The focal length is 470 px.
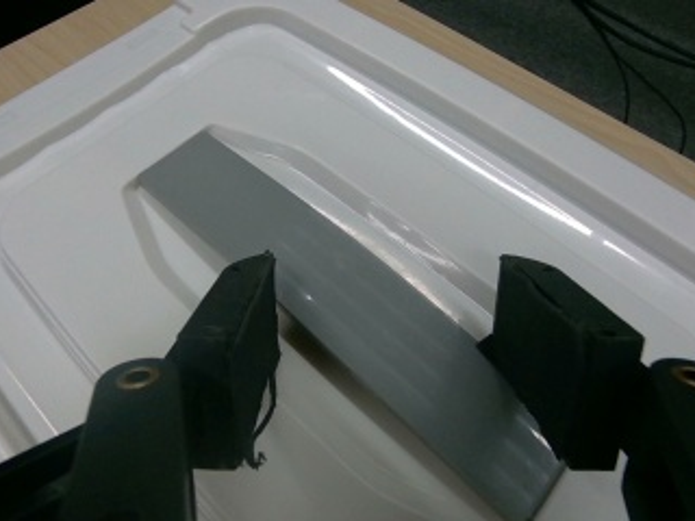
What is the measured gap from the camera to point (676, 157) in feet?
1.01

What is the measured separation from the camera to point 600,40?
1.33 metres

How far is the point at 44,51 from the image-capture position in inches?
13.89

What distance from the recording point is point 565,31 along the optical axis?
134.2 centimetres

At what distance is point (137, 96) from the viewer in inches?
7.74

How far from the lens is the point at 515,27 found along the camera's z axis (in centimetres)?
134.7

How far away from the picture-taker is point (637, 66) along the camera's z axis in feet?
4.20

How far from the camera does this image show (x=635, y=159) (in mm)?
307
